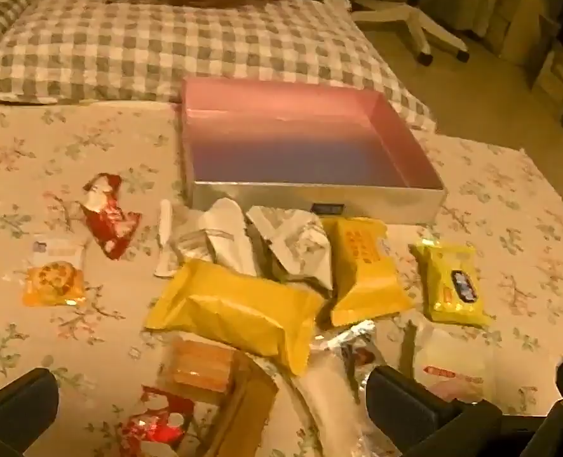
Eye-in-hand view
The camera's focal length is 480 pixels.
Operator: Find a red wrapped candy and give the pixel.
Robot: <148, 447>
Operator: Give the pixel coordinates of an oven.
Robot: No oven in view, so I can't say.
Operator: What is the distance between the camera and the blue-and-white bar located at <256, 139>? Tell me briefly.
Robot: This photo doesn't show any blue-and-white bar.
